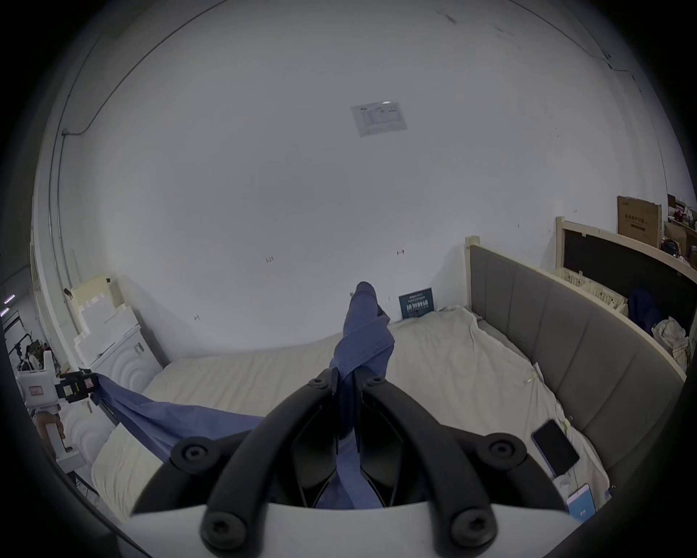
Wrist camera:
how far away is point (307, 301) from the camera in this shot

Estimated at 101.0cm.

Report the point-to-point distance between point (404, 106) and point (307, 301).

About 105.9cm, straight-line.

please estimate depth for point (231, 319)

That's 105.4cm.

